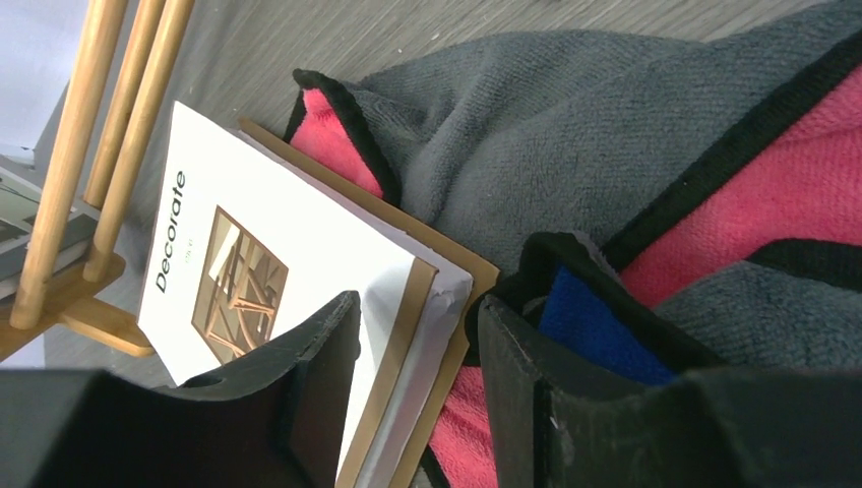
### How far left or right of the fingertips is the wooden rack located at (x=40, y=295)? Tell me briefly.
That's 10.1 inches left.

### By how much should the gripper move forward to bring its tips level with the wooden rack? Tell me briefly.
It's 3.3 inches.

